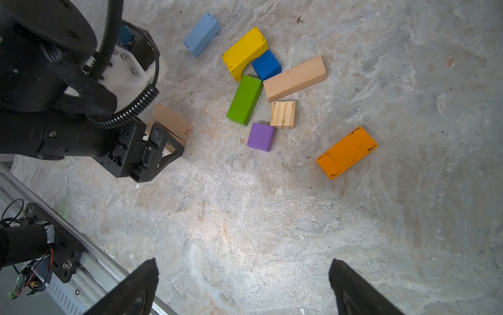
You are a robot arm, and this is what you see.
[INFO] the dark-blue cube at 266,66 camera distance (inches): 9.3
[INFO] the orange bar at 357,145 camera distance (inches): 7.7
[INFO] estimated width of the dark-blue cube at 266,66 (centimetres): 3.1
